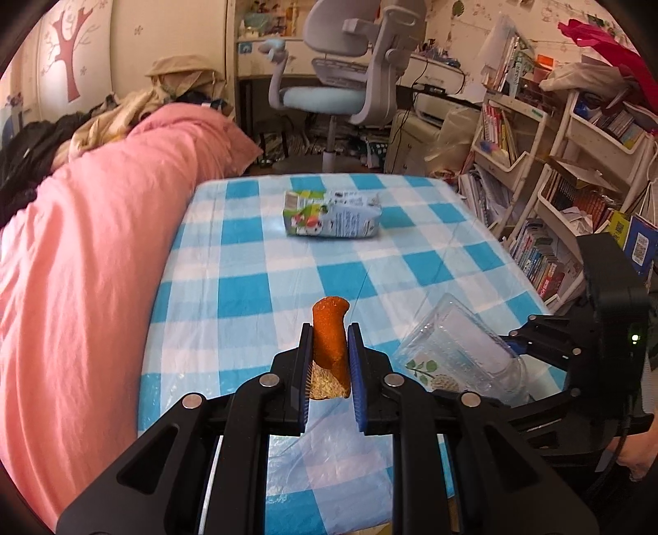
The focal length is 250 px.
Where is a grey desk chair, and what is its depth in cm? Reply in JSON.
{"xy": [350, 74], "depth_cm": 59.1}
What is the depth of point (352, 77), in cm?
59.6
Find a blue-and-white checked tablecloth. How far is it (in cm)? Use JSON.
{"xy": [255, 296], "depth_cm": 25.3}
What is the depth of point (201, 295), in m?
0.244
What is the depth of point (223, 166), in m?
0.543
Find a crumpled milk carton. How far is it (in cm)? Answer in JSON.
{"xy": [331, 214], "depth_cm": 30.9}
